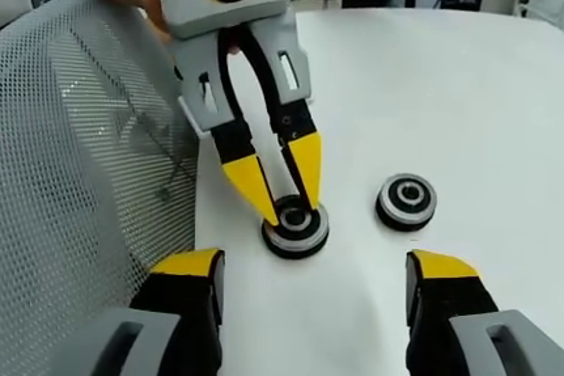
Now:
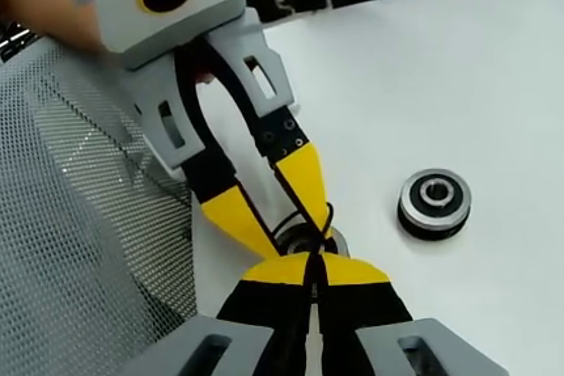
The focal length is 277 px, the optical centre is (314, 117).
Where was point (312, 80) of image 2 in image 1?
[318, 74]
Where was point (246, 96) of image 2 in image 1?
[274, 83]
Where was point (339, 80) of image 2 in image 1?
[343, 80]
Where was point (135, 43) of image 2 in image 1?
[191, 20]
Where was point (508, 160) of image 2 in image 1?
[475, 180]
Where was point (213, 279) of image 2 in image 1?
[213, 231]
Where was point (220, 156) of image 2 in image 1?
[245, 128]
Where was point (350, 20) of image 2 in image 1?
[360, 23]
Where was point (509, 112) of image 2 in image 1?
[486, 139]
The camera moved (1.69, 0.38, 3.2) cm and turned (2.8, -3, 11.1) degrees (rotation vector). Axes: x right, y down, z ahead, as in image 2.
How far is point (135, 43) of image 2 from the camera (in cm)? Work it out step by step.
Same point in image 1: (191, 20)
Lens distortion: too large to triangulate
Depth by eye: about 10.5 cm
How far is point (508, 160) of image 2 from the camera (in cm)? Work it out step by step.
Same point in image 1: (475, 180)
Lens distortion: too large to triangulate
Depth by eye: about 16.4 cm
